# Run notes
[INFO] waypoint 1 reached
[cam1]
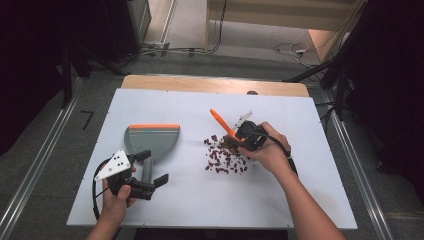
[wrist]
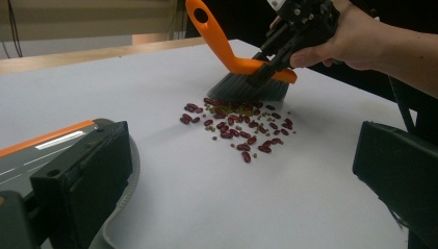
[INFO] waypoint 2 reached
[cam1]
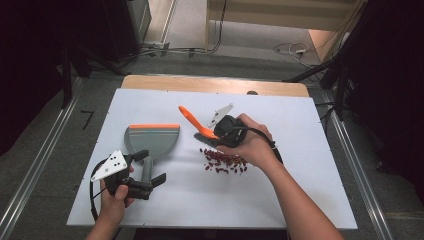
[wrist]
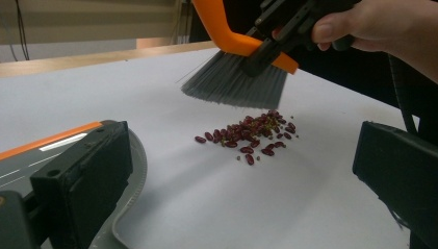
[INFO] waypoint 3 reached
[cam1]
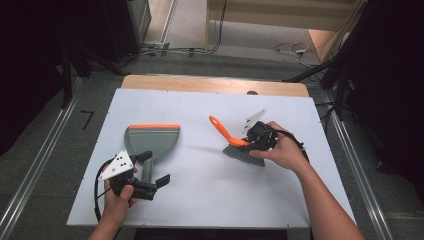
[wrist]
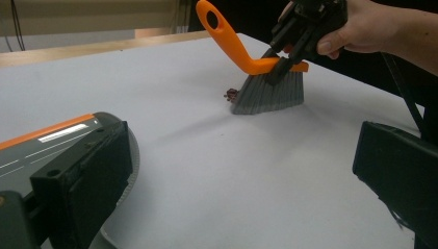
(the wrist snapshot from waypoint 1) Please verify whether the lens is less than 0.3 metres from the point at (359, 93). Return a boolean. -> false
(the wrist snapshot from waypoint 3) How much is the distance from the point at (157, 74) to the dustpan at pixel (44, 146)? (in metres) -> 0.210 metres
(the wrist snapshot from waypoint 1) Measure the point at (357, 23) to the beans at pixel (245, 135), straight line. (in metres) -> 0.196 metres
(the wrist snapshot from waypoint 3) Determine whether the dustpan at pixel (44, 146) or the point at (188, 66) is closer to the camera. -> the dustpan at pixel (44, 146)
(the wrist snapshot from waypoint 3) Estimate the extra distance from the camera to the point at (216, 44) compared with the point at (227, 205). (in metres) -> 0.380 metres
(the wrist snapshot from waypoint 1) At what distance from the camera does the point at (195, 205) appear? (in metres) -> 0.204 metres
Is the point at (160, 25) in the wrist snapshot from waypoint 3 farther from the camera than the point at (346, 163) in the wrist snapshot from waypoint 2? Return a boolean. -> true
